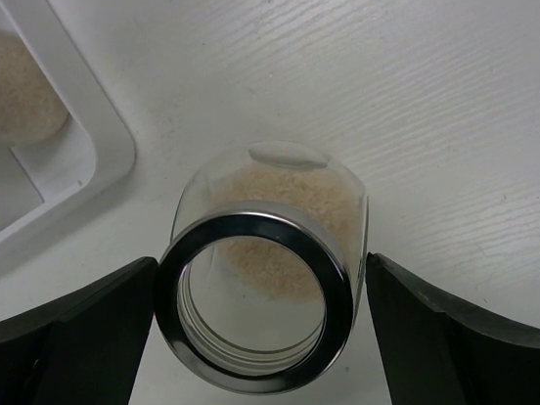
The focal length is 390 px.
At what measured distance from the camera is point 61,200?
0.20m

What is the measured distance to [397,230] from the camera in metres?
0.22

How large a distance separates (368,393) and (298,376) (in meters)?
0.14

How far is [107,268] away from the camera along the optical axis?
250mm

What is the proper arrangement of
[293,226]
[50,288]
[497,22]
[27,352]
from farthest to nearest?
[50,288], [497,22], [293,226], [27,352]

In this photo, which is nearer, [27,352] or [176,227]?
[27,352]

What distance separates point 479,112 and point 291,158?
0.333 feet

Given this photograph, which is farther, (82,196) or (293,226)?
(82,196)

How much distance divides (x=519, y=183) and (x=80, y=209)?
0.844ft

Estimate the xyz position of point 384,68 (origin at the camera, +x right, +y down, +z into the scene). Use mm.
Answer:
(60, -70, 202)

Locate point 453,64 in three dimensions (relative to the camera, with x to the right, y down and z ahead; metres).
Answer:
(0.094, -0.071, 0.197)

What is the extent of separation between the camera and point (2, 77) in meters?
0.21

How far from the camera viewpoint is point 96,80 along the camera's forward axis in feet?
0.73

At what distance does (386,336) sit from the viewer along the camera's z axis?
0.400 ft

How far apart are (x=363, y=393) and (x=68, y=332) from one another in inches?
8.29

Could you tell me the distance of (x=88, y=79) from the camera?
21.4 cm

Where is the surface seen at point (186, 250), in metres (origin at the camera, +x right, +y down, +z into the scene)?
(-0.028, 0.016, 0.128)

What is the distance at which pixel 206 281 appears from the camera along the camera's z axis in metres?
0.24

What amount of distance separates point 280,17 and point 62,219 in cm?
18.1

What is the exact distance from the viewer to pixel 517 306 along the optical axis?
21.6 centimetres

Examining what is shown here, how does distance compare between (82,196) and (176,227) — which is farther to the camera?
(176,227)

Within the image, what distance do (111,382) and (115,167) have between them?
13.0cm

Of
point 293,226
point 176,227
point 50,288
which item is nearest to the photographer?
point 293,226
